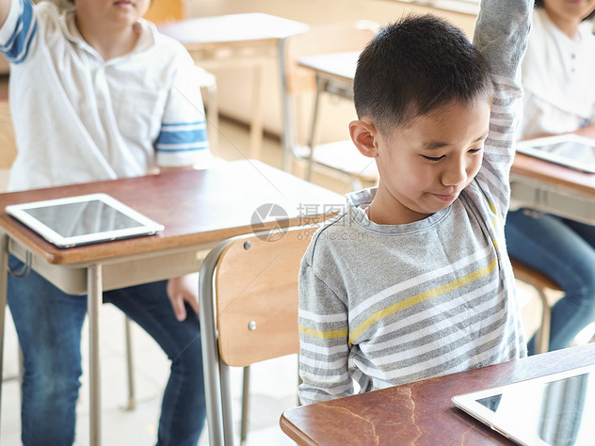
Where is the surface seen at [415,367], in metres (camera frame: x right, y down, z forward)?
(0.13, 0.16, 0.94)

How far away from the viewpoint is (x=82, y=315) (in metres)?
1.62

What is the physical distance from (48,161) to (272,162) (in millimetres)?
2746

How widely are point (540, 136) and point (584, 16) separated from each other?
36 cm

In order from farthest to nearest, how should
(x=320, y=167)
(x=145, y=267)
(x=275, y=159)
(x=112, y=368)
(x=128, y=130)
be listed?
(x=275, y=159), (x=320, y=167), (x=112, y=368), (x=128, y=130), (x=145, y=267)

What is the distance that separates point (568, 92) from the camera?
6.88ft

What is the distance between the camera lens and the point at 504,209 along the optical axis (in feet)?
3.49

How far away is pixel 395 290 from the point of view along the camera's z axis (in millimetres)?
935

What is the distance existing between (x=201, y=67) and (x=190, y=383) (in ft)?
7.80

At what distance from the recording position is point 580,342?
84.6 inches

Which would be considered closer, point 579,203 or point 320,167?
point 579,203

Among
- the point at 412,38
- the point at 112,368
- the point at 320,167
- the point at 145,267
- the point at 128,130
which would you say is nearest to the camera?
the point at 412,38

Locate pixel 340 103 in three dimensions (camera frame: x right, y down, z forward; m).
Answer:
(0.21, -0.58, 4.11)

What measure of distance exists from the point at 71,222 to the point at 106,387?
0.95 metres

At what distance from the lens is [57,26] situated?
1728mm

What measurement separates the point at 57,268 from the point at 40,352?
227mm

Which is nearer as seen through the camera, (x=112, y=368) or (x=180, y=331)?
(x=180, y=331)

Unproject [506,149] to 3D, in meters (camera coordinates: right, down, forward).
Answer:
(0.26, -0.09, 1.03)

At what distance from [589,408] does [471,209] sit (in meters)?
0.32

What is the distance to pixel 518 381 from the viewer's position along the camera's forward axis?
82 cm

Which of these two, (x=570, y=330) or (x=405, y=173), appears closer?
(x=405, y=173)

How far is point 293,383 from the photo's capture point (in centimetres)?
235

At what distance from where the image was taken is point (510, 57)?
3.29ft
